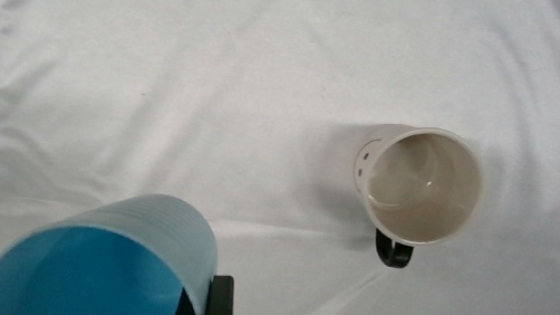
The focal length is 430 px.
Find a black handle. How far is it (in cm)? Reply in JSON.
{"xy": [395, 255], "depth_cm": 37.5}
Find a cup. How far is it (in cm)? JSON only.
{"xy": [417, 174], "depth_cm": 41.8}
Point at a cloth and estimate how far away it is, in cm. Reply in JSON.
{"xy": [196, 38], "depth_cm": 41.6}
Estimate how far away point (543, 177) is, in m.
0.41
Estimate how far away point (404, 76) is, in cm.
40.8
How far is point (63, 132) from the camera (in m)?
0.44
